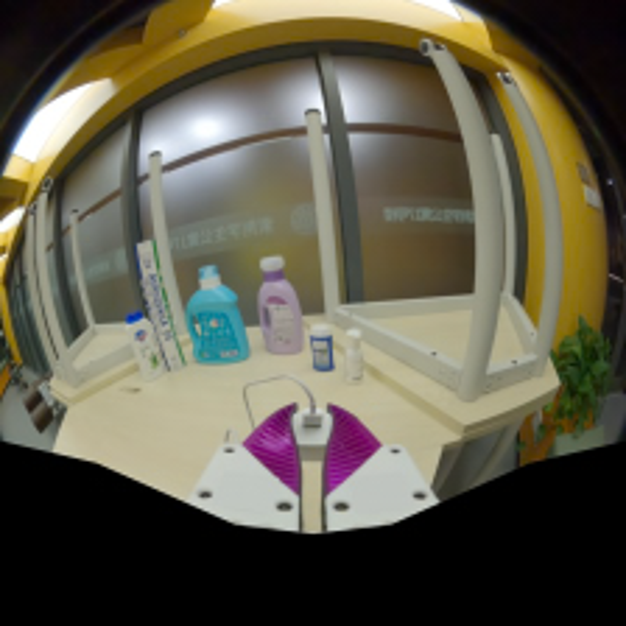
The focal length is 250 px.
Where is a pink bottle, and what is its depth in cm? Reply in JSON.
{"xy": [280, 306], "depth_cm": 64.7}
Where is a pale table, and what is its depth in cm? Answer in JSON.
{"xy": [420, 387], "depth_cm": 44.8}
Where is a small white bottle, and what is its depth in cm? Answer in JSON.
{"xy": [353, 364], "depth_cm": 51.4}
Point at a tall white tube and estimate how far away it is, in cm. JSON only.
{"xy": [155, 292], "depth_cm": 56.7}
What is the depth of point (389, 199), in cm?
85.1
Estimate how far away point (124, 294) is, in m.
1.04
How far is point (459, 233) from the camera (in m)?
0.87
